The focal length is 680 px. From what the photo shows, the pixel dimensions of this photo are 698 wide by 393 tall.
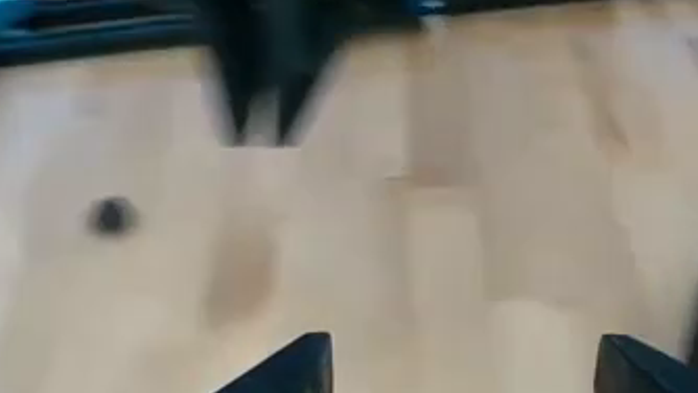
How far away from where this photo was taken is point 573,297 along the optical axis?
0.40 metres

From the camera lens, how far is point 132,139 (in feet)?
1.88

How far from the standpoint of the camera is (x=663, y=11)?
562 mm

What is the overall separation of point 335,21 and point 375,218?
0.18 m

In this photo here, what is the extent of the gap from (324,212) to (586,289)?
0.613 feet

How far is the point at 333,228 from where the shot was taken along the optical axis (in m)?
0.47

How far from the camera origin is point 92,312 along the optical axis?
461 millimetres

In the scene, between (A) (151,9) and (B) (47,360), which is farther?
(A) (151,9)

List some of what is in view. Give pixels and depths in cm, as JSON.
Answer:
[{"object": "dark berry", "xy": [109, 216], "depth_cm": 50.1}]

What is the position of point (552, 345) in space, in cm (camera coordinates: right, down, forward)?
(12.0, 8.8, 38.3)

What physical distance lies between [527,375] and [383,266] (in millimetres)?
119

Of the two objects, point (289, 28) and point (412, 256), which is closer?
point (289, 28)

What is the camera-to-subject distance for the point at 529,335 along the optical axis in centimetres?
39.0

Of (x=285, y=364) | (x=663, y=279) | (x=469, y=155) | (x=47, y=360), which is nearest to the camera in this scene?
(x=285, y=364)

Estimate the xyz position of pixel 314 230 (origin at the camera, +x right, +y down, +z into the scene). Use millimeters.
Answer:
(-23, 25, 474)

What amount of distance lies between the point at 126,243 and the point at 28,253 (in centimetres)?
7.4

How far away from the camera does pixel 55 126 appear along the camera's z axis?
60.1cm

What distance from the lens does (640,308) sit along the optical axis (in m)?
0.39
